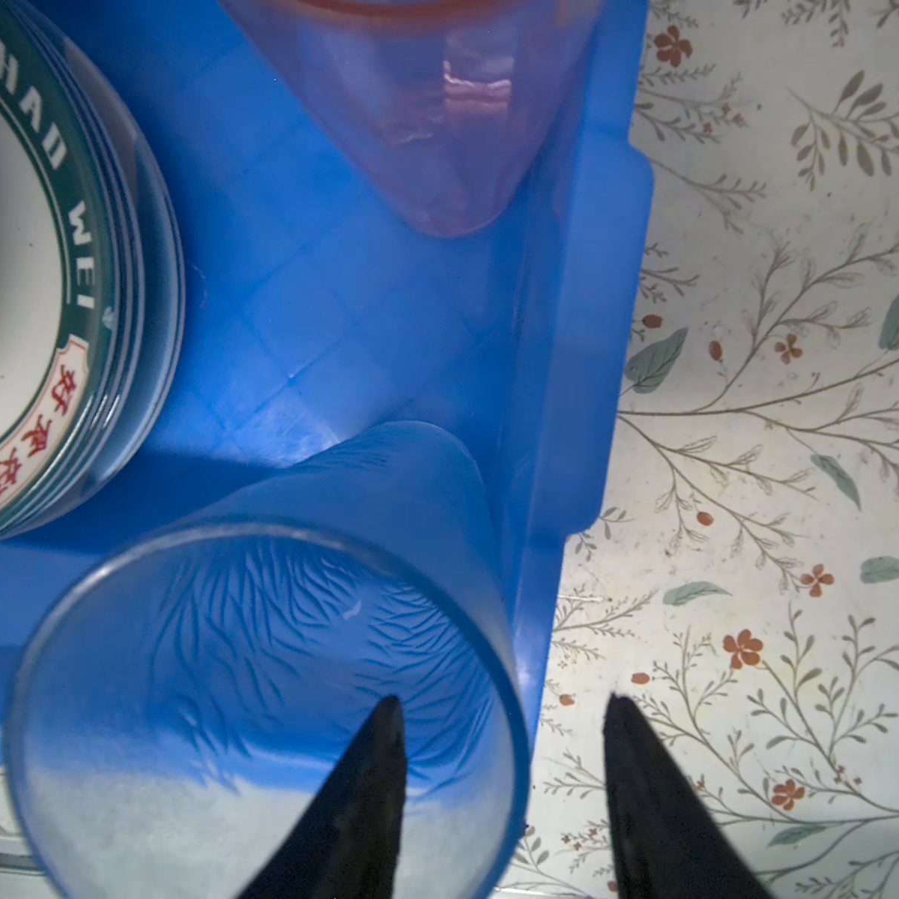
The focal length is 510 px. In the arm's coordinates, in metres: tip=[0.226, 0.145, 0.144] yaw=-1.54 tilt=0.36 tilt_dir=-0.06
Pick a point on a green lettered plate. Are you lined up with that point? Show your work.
Green lettered plate: at (73, 312)
Spot straight below the gripper: (499, 627)
Offset right in the picture ≈ -0.141 m
Offset up in the picture ≈ 0.081 m
Picture right, in the arm's axes = (cos(yaw), sin(yaw)) = (cos(-1.54), sin(-1.54)) = (0.031, -1.000)
Picture up, in the arm's axes = (-sin(yaw), cos(yaw)) = (1.000, 0.031)
Move = offset right * picture right + offset up * picture up = -0.141 * (0.031, -1.000) + 0.081 * (1.000, 0.031) = (0.077, 0.144) m
Target = tip + move = (0.226, 0.145) + (0.077, 0.144) = (0.303, 0.289) m
Distance to move = sqrt(0.077^2 + 0.144^2) = 0.163 m
Lined up (within 0.02 m)? 0.163 >= 0.02, so no
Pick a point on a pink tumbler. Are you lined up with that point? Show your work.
Pink tumbler: at (440, 117)
Spot straight below the gripper: (499, 627)
Offset right in the picture ≈ -0.011 m
Offset up in the picture ≈ 0.104 m
Picture right, in the arm's axes = (cos(yaw), sin(yaw)) = (cos(-1.54), sin(-1.54)) = (0.031, -1.000)
Picture up, in the arm's axes = (-sin(yaw), cos(yaw)) = (1.000, 0.031)
Move = offset right * picture right + offset up * picture up = -0.011 * (0.031, -1.000) + 0.104 * (1.000, 0.031) = (0.104, 0.014) m
Target = tip + move = (0.226, 0.145) + (0.104, 0.014) = (0.330, 0.159) m
Distance to move = sqrt(0.104^2 + 0.014^2) = 0.105 m
Lined up (within 0.02 m)? 0.105 >= 0.02, so no
